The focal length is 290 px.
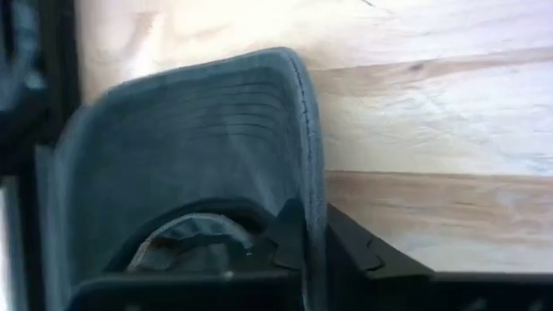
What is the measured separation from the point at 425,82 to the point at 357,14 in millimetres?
46

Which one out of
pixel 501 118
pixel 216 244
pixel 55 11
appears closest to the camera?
pixel 501 118

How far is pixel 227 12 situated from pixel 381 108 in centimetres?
10.1

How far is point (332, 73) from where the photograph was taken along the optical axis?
143 mm

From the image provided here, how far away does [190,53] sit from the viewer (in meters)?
0.17

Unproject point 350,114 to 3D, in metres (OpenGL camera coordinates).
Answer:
(0.036, 0.020, -0.140)

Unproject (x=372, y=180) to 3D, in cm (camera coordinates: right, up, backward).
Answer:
(4.7, -1.2, -13.8)

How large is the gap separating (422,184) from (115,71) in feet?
0.67

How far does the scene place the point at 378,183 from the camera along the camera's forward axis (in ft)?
0.45

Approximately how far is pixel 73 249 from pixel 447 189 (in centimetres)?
19.8

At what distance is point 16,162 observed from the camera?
205mm

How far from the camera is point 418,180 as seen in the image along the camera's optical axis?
13.0 cm

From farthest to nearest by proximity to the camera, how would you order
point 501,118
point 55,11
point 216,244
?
point 55,11
point 216,244
point 501,118

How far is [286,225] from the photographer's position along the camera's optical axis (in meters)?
0.08

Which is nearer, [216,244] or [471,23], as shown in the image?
[471,23]

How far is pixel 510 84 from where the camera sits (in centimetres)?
11.5

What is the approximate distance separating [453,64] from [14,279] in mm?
325

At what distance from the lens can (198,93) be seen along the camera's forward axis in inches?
6.17

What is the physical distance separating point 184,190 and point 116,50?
0.369 feet

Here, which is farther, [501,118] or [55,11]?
[55,11]

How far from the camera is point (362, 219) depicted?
0.14 m

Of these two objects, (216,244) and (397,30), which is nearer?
(397,30)

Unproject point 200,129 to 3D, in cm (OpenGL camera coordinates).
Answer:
(-4.2, 1.4, -15.9)
